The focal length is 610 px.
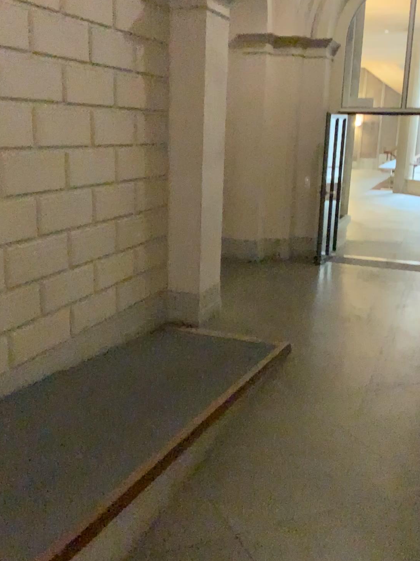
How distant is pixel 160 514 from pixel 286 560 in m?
0.66

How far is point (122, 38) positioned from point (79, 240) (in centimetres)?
165

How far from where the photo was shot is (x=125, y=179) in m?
4.97

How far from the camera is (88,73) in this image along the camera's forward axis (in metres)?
4.33

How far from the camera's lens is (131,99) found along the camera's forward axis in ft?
16.3

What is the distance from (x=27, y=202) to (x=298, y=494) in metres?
2.35

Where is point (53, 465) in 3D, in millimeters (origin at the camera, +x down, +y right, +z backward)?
(890, -754, -2967)

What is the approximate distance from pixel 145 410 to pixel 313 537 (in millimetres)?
1265

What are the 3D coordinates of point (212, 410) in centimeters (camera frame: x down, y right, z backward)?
(82, 1, -387)

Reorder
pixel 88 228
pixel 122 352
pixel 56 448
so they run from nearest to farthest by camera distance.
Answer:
1. pixel 56 448
2. pixel 88 228
3. pixel 122 352

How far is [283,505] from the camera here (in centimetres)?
318

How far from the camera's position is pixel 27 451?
10.2 ft

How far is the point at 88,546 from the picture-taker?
2406mm

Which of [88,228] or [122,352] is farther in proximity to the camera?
[122,352]

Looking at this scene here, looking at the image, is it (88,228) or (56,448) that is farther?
(88,228)

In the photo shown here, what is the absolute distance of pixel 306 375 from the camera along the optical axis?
4.80 m

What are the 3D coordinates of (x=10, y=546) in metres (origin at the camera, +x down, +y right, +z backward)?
(1.00, -0.75, -2.32)

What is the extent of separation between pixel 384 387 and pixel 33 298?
2.63m

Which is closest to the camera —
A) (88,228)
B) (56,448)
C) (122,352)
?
(56,448)

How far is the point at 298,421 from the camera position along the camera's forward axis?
4080 millimetres

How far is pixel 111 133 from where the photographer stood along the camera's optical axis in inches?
185

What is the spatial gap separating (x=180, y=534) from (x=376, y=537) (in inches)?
37.0

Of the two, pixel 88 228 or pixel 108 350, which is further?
pixel 108 350
